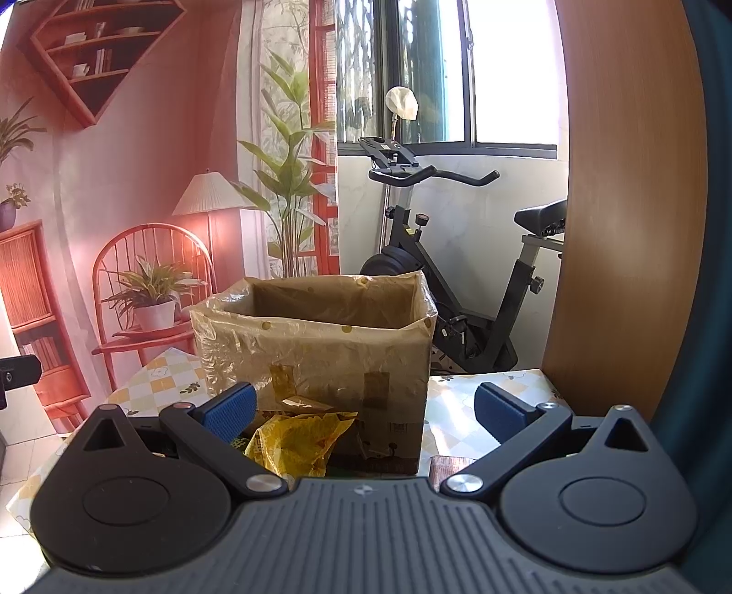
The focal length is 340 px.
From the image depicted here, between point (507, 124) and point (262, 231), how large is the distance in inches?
44.88

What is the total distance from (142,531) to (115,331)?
1.099 m

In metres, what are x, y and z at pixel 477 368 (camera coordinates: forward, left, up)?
(1.196, -0.422, -0.246)

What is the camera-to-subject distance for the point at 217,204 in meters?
0.961

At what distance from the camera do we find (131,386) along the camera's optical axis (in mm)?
607

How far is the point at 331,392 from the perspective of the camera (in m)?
0.387

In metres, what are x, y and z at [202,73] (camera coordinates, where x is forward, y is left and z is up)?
(0.784, 0.491, 0.697)

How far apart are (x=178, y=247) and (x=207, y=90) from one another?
50.1 centimetres

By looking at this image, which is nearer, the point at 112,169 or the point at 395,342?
the point at 395,342

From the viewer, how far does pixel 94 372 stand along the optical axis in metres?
0.817

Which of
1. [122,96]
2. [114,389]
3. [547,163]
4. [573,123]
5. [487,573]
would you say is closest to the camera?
[487,573]

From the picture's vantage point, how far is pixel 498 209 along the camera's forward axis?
127.4 centimetres

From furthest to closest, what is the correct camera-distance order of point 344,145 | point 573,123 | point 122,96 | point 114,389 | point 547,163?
point 344,145
point 547,163
point 114,389
point 122,96
point 573,123

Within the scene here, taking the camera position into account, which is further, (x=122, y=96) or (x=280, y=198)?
(x=280, y=198)

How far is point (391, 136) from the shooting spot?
175.4 centimetres

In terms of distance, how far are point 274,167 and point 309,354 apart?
875 millimetres

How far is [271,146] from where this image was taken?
1.017 meters

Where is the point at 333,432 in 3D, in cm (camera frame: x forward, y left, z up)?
(33.4, 3.1, -13.6)

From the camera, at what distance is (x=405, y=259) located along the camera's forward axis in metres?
1.388

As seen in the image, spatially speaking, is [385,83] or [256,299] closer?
[256,299]

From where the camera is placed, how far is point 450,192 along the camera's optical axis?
146.2 centimetres

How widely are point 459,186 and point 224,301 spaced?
4.067 ft

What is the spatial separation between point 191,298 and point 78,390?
1.690 feet
